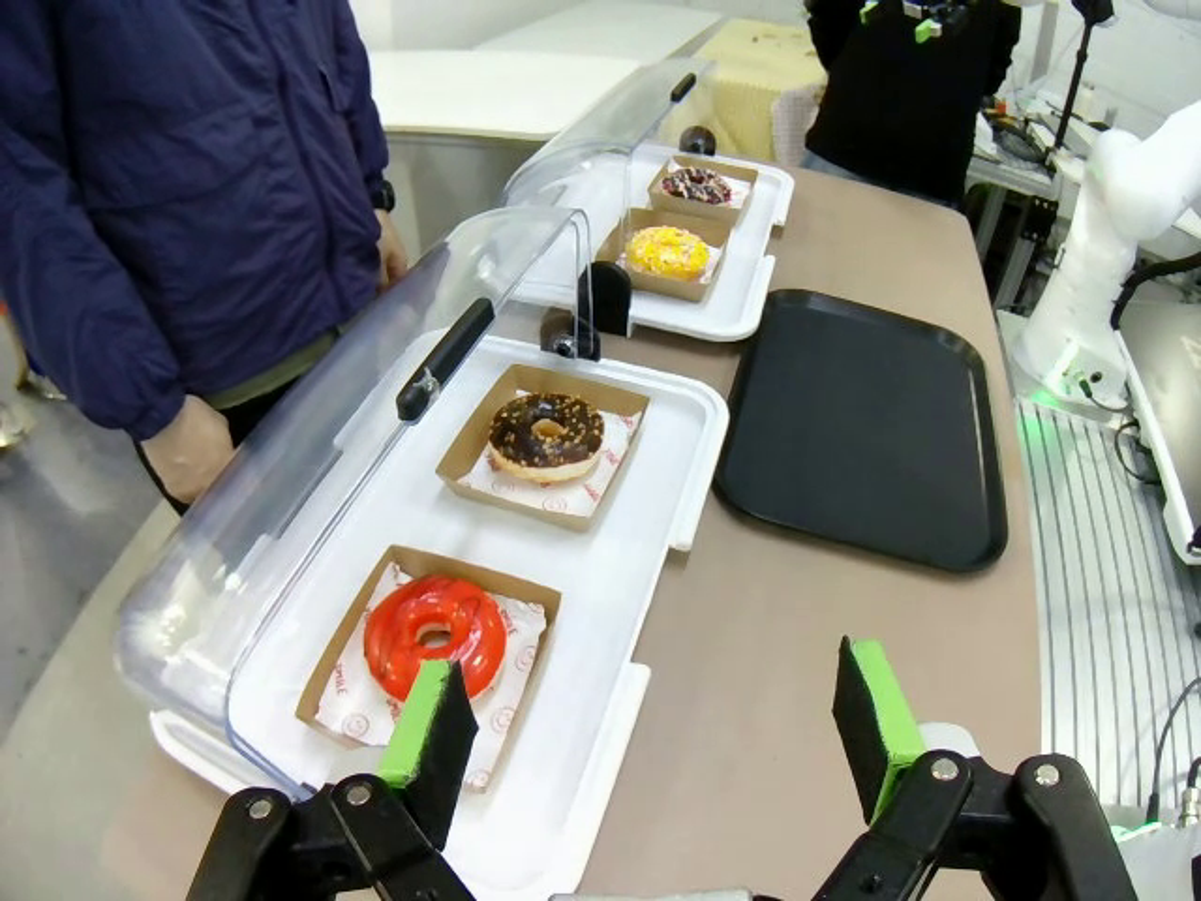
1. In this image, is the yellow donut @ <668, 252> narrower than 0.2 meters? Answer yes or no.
yes
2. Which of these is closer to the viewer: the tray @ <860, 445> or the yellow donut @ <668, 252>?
the tray
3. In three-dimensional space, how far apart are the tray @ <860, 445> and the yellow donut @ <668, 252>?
0.307 meters
